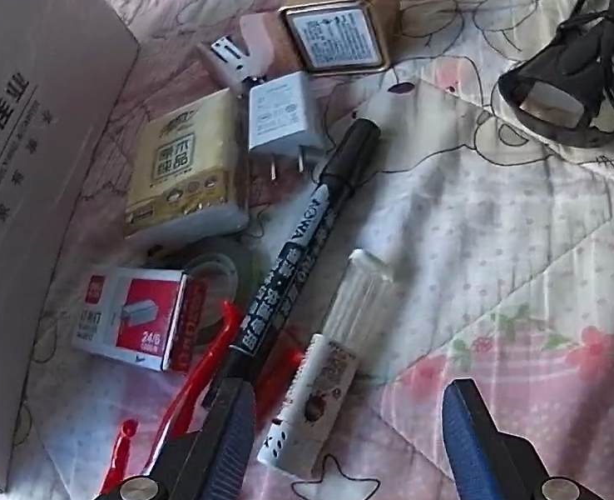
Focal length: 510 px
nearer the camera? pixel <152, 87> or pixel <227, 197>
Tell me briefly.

It looks like pixel <227, 197> is nearer.

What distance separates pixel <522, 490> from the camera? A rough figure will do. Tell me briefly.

It's about 3 inches away.

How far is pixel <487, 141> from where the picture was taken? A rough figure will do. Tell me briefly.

Estimated at 8 inches.

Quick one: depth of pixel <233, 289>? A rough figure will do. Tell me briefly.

8 inches or so.

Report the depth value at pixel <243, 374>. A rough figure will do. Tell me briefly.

The depth is 7 inches.

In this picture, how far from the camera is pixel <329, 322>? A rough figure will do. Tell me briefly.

I'd say 7 inches.

